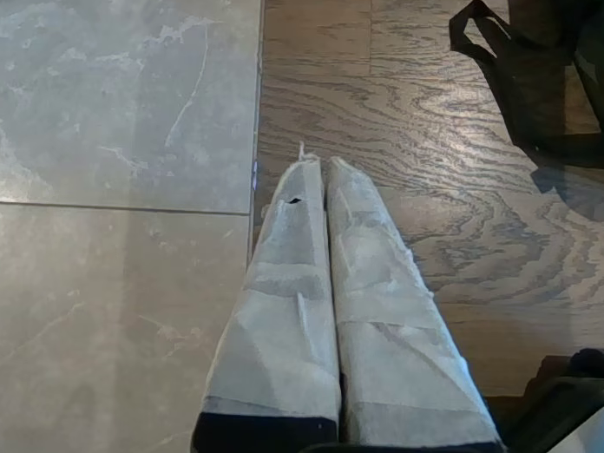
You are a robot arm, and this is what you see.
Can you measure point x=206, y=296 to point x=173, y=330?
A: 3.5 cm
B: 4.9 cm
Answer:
B
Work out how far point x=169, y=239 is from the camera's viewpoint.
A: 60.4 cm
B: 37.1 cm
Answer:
A
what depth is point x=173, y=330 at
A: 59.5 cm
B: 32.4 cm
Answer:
A
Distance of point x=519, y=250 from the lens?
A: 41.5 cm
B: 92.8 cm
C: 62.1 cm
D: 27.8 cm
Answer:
C
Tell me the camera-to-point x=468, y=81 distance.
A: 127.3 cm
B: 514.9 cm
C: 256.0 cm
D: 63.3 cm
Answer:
D
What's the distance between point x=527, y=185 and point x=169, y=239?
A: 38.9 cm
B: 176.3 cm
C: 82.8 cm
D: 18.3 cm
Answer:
A
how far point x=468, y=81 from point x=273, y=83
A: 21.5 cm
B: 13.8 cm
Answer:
A
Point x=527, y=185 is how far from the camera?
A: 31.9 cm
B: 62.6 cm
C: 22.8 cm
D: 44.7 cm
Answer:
B
